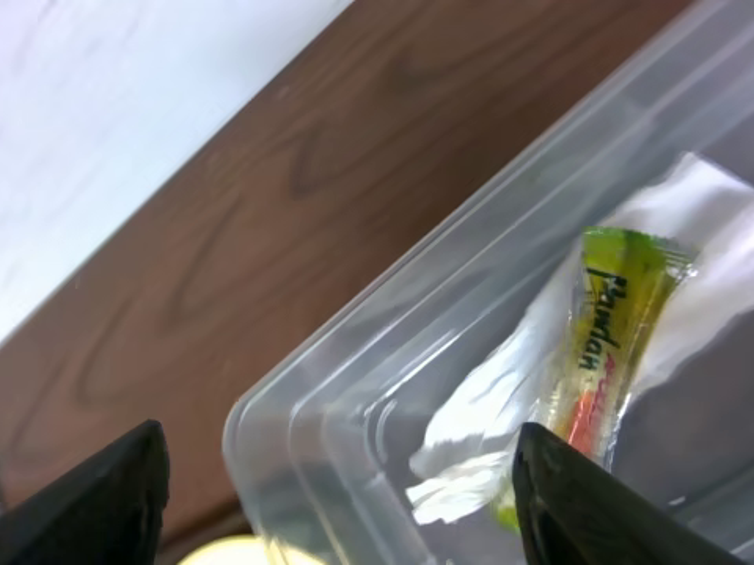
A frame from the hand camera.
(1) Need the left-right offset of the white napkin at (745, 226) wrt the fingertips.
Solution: 163 millimetres right.
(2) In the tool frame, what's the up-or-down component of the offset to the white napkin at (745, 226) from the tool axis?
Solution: 7 millimetres up.
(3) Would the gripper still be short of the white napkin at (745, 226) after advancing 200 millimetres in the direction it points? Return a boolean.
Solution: False
